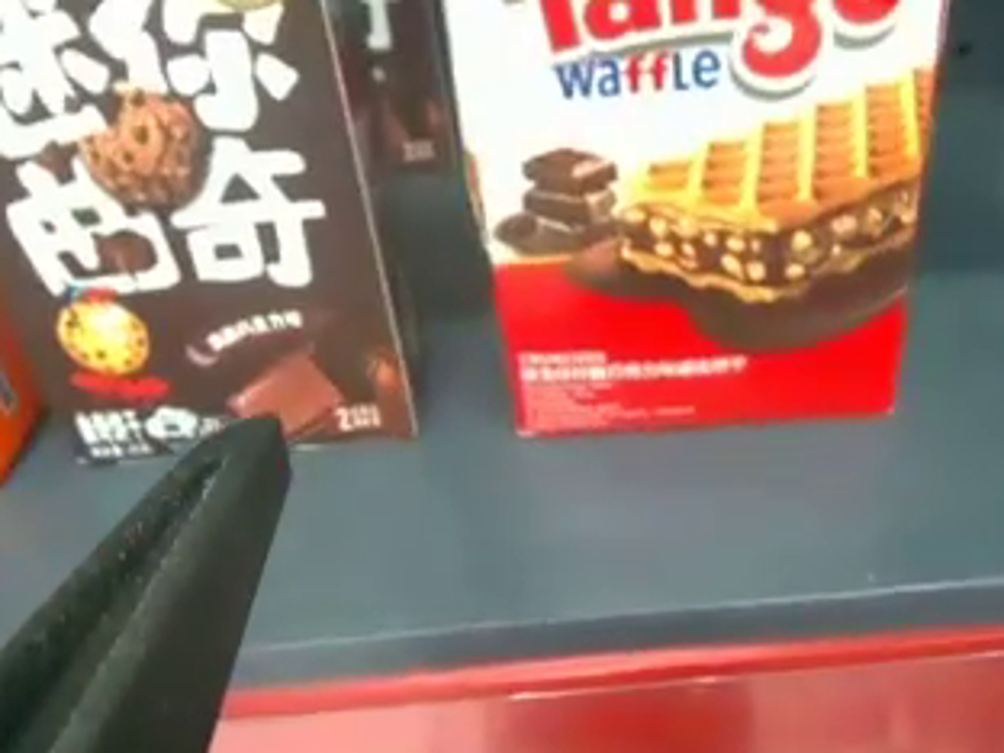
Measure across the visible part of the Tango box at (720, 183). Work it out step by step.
Actual size: about 9.9 cm
Endpoints: (471, 183), (925, 183)
Size in pixels = 925 - 471 = 454 px
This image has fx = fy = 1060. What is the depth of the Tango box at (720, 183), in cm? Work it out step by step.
Distance from the camera = focal length * actual size / size in pixels = 1060 * 9.9 / 454 = 23.1 cm
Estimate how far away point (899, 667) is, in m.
0.216
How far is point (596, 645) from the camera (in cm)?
22.3
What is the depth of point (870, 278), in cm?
24.5
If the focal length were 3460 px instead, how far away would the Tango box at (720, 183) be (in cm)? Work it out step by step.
Distance from the camera = focal length * actual size / size in pixels = 3460 * 9.9 / 454 = 75.4 cm
